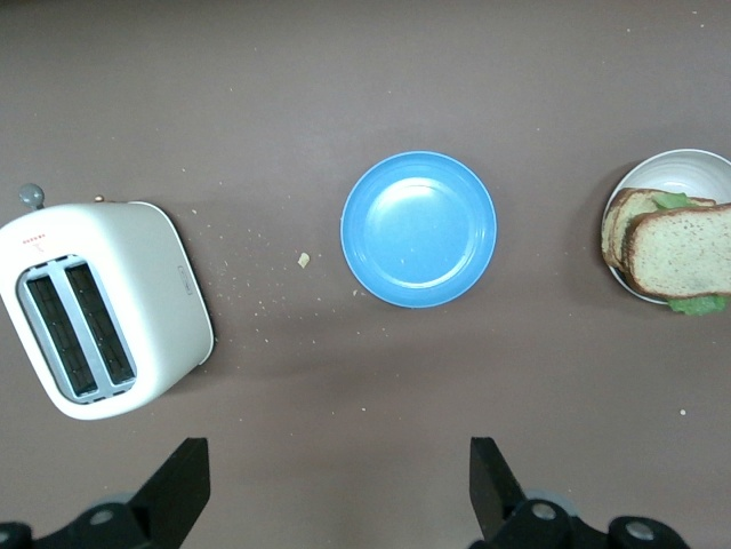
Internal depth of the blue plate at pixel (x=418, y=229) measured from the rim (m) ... 0.014
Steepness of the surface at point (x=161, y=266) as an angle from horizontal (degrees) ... 90
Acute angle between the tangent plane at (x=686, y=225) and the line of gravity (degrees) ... 88
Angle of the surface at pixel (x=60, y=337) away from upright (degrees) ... 30
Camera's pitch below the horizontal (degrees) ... 82
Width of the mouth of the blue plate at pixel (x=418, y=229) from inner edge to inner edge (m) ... 0.184
